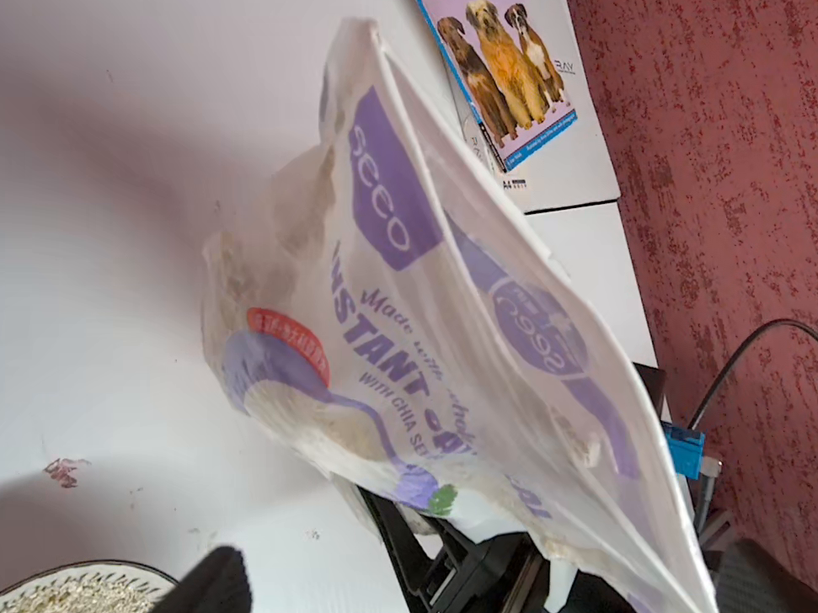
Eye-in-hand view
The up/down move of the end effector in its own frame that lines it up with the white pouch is 1.1 cm up.
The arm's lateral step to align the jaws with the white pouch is 1.9 cm to the left.
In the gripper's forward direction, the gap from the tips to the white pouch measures 4.7 cm.
